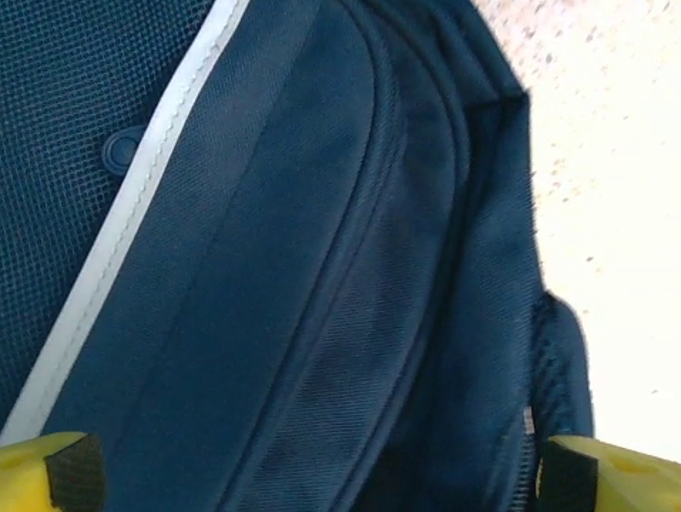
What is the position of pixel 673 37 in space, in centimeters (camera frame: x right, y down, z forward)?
(13.9, -9.1, 24.3)

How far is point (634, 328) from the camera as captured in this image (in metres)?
0.22

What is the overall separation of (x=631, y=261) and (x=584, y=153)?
0.154 feet

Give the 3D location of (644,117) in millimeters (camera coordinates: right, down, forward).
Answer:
(125, -57, 237)

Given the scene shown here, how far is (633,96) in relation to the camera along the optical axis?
23.7cm

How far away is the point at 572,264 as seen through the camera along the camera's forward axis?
22.5 centimetres

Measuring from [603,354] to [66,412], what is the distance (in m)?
0.19

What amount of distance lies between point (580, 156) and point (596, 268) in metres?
0.05

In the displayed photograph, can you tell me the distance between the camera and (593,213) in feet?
0.75

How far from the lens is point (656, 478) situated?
0.08 metres

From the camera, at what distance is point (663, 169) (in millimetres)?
235

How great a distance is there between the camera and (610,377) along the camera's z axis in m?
0.22

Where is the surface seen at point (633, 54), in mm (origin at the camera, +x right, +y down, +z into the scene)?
(122, -84, 240)

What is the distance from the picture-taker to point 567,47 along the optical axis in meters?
0.24

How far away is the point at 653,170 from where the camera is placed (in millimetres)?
234

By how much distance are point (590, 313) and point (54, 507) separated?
0.20 metres

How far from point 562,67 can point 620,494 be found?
0.666 feet
